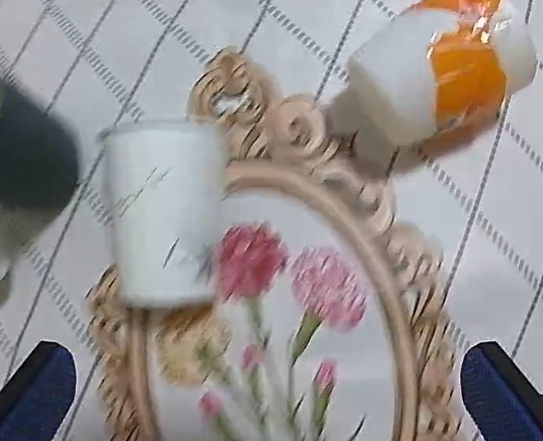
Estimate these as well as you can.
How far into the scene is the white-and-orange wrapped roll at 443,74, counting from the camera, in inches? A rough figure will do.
8
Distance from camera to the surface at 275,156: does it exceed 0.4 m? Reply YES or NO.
NO
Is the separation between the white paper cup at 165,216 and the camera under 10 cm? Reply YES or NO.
NO
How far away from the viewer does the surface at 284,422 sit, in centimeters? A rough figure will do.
25
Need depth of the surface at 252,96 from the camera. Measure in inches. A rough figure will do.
11
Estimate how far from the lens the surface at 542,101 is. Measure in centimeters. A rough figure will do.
26
